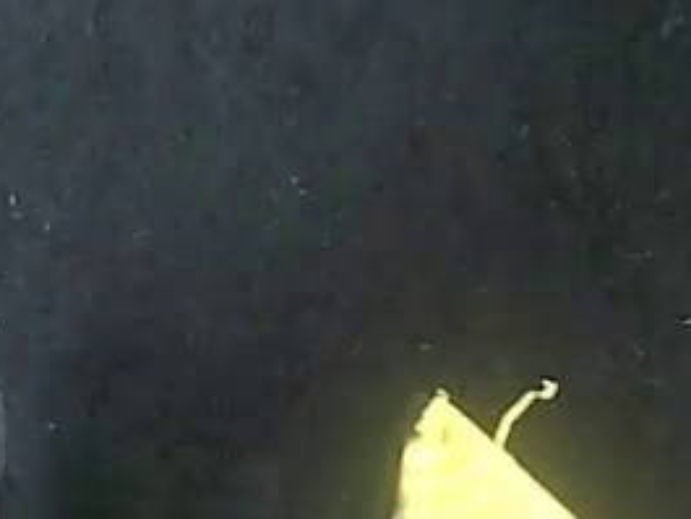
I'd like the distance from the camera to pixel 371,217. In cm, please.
approximately 14.4 cm
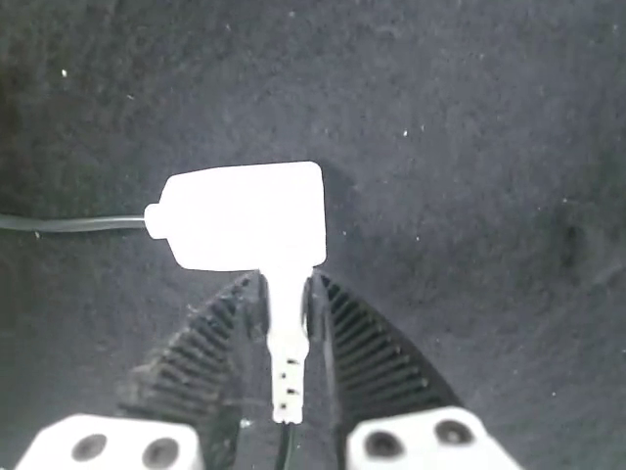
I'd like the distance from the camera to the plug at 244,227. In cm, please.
approximately 13.4 cm
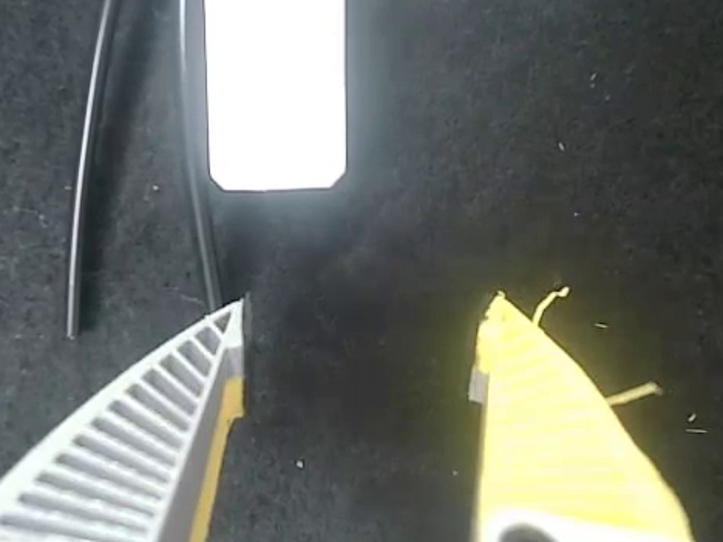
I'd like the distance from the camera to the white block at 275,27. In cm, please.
approximately 10.3 cm
